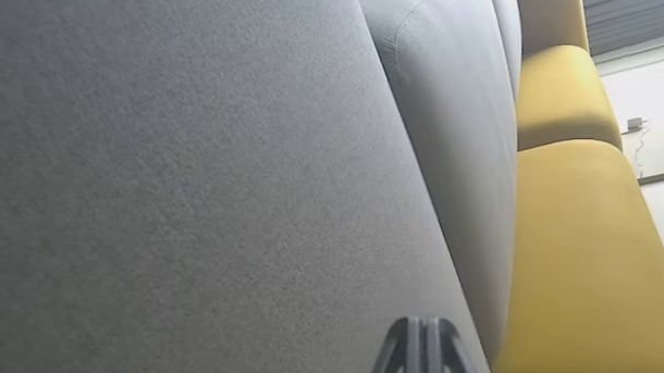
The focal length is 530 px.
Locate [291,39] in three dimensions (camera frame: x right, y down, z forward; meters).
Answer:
(-0.020, -0.076, 0.307)

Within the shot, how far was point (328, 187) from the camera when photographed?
0.294 metres

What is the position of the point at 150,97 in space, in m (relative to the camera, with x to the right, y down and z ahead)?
(-0.061, -0.029, 0.203)

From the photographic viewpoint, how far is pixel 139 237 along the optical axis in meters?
0.182

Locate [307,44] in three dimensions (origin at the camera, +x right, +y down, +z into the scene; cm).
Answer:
(-1.2, -7.8, 32.4)

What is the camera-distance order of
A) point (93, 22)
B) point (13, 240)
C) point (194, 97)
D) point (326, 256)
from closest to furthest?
point (13, 240) → point (93, 22) → point (194, 97) → point (326, 256)

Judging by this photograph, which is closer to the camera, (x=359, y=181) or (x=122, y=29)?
(x=122, y=29)

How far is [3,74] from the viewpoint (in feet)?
0.529

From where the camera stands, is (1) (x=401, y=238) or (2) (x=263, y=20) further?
(1) (x=401, y=238)

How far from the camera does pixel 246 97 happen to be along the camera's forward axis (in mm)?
252

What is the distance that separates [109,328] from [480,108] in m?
0.860

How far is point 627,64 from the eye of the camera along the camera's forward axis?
3.052 metres

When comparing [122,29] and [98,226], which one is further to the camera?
[122,29]

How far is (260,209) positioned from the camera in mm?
237

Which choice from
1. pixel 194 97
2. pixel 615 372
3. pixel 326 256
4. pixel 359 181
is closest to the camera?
pixel 194 97

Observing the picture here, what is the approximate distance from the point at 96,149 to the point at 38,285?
46 millimetres

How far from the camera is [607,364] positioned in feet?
2.543

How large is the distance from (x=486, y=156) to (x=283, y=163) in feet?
2.289

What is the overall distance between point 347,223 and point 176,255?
5.05 inches

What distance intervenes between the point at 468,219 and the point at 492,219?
0.474ft

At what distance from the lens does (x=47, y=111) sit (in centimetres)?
16.9

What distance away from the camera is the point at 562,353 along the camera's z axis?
83.4 cm

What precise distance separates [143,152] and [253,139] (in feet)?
0.202
